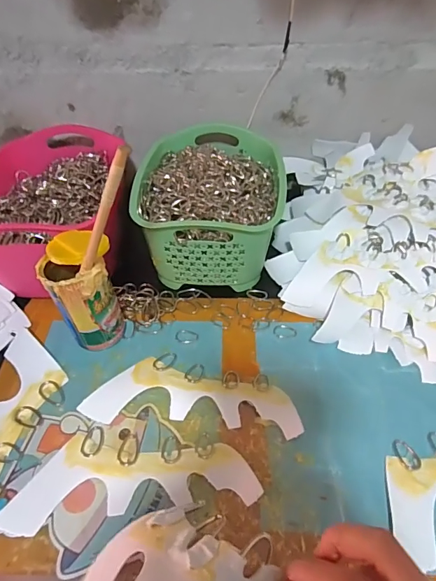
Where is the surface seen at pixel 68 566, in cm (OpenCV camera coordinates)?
(-12.7, 23.6, 34.9)

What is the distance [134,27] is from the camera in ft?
1.937

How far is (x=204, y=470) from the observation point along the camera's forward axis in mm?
402

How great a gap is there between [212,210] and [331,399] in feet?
0.889

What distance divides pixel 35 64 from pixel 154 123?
0.626 ft

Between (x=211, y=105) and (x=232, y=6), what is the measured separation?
0.442 feet

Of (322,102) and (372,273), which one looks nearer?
(372,273)

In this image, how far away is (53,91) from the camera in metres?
0.653

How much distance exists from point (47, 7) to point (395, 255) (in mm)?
575

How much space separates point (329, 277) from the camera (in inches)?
20.60

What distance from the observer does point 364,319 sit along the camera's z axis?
1.699 feet

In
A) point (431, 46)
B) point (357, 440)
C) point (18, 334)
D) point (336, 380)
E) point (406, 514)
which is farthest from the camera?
point (431, 46)

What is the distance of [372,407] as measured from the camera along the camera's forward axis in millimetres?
449

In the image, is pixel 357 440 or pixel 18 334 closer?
pixel 357 440

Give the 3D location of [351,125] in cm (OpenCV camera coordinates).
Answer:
(22.1, -27.2, 67.8)

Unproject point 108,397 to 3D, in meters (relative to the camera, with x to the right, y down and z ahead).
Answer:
(-0.122, 0.119, 0.454)

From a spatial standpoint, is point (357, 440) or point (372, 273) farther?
point (372, 273)

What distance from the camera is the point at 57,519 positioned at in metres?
0.372

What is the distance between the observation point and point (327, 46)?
0.600 meters

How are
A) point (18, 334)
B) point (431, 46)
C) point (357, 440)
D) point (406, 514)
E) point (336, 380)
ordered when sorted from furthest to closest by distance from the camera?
point (431, 46)
point (18, 334)
point (336, 380)
point (357, 440)
point (406, 514)

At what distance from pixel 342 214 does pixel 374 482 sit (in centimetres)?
33.7

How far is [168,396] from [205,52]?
49.5cm

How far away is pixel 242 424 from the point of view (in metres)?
0.434
